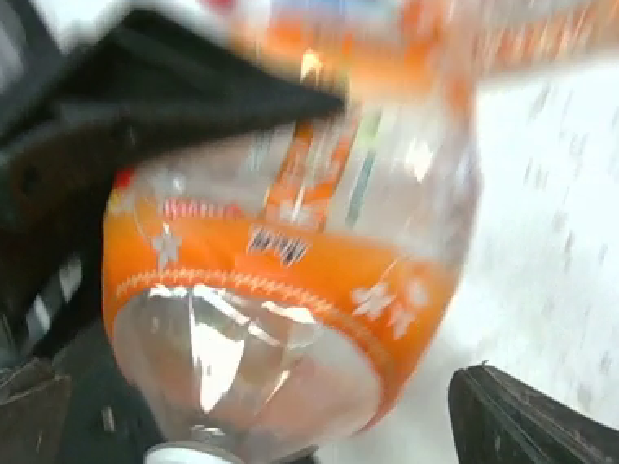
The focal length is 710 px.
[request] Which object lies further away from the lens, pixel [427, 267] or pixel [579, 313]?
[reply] pixel [579, 313]
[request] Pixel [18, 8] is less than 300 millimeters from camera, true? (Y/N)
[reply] N
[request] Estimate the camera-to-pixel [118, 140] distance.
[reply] 210 millimeters
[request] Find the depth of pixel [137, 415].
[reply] 473 millimeters
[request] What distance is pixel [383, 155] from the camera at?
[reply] 225 millimeters
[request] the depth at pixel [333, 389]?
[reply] 179 millimeters
